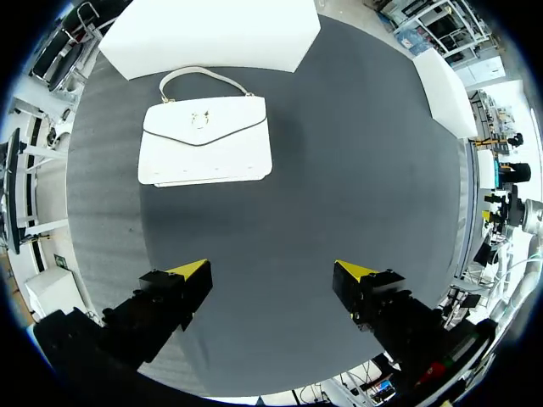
Along the camera's viewing axis, the spot at 194,249 is twenty-nine centimetres out.
Taking depth into account, the spot at 419,197 and the spot at 221,147 are fifty-six centimetres apart.
The spot at 216,275 lies at a distance from the spot at 300,286 of about seventeen centimetres.
The spot at 216,275 sits thirty centimetres from the camera.
A straight line from the spot at 194,249 to the spot at 122,214 would be seventeen centimetres long.
Looking through the camera, the spot at 419,197 is about forty-one centimetres away.
